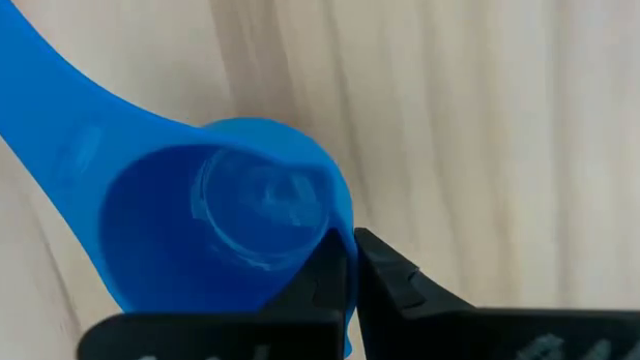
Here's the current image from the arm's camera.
(1) is the spot at pixel (372, 236) behind the spot at pixel (481, 302) depth-wise
(Y/N)
Solution: N.
(2) Which of the spot at pixel (109, 227) and the spot at pixel (67, 21) is the camera farther from?
Solution: The spot at pixel (67, 21).
(3) Of the two, the spot at pixel (192, 289) and the spot at pixel (97, 216), which one is farther back?
Solution: The spot at pixel (192, 289).
(4) What distance separates the spot at pixel (97, 216) from the spot at pixel (192, 289)? A rough figure will do.
Solution: Approximately 41 mm.
(5) What depth does the camera see the spot at pixel (423, 245) at? A rough figure will do.
Solution: Approximately 169 mm.
(6) What is the distance between the spot at pixel (372, 236) and the spot at pixel (423, 245), measured point to point? A rough figure will do.
Solution: Approximately 81 mm.
(7) Report the point-to-point distance between the spot at pixel (481, 302) and the spot at pixel (67, 21). A rough figure will do.
Solution: Approximately 238 mm.
